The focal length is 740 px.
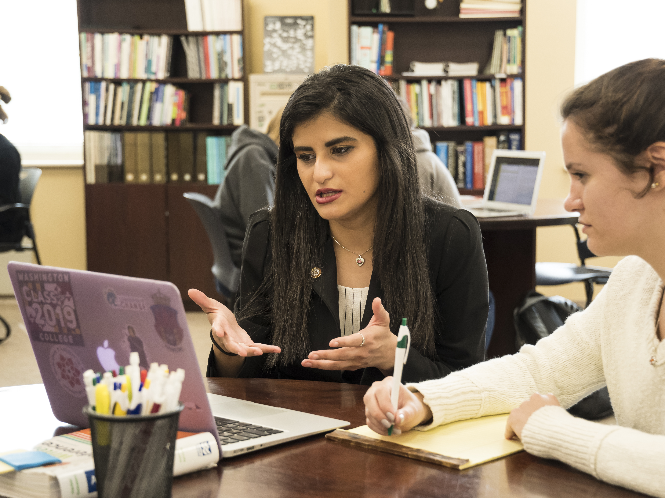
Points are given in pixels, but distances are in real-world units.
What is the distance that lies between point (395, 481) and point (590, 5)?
469cm

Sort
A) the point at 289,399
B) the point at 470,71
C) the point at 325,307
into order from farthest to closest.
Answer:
the point at 470,71
the point at 325,307
the point at 289,399

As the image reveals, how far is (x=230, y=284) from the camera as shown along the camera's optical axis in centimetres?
300

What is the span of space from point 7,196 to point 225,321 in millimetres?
3534

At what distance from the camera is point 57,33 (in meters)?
5.44

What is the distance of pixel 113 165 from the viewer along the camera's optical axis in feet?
16.3

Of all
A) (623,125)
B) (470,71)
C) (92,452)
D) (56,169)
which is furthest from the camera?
(56,169)

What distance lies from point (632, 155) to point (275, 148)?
241 centimetres

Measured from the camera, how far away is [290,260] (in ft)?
5.02

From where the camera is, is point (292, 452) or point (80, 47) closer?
point (292, 452)

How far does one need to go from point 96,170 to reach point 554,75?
3.04 metres

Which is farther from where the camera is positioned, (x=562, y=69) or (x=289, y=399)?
(x=562, y=69)

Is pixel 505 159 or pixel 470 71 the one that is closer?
pixel 505 159

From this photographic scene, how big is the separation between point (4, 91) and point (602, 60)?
12.5 ft

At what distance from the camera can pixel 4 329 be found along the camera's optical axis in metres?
4.68

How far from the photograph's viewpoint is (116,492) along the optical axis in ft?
2.27

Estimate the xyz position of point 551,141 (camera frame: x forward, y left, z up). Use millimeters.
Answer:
(4728, -1406, 689)

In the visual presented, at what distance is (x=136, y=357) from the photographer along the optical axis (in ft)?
2.34

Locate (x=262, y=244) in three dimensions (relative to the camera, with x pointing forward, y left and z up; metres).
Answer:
(1.58, 0.15, 0.01)

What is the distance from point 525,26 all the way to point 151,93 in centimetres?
240

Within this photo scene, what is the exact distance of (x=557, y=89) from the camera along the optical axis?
4.69m

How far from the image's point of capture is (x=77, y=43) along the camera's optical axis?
17.7ft

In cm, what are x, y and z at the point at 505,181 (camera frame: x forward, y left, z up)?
(314, -74, 29)
